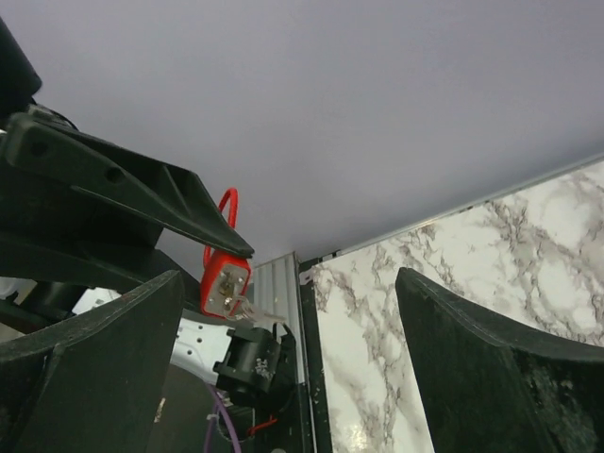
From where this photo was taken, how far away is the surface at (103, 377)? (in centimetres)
Looks like 8.8 cm.
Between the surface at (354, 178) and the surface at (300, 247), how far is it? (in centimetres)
Around 19.1 cm.
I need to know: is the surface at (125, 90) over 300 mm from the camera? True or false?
true
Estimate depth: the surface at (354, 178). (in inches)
Roughly 26.2 in from the viewpoint.
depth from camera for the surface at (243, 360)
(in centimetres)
Approximately 45.7 cm.
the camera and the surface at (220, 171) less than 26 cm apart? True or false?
false
